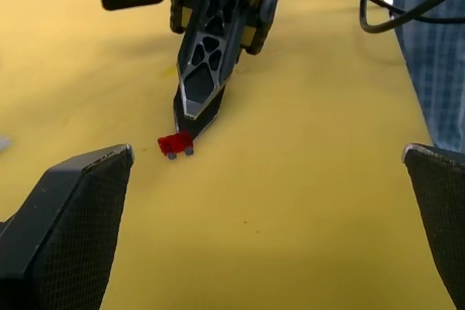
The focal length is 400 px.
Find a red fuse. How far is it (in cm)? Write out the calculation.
Location: (174, 144)
Endpoints: (160, 149), (193, 142)
Apparent span = √((193 - 160)² + (149 - 142)²) = 34 px
Real span ≈ 1.8 cm
Depth = focal length × real span / apparent span = 400 × 1.8 / 34 = 21.2 cm
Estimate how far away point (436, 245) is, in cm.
8.6
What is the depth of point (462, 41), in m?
0.911
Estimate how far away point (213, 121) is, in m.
0.245
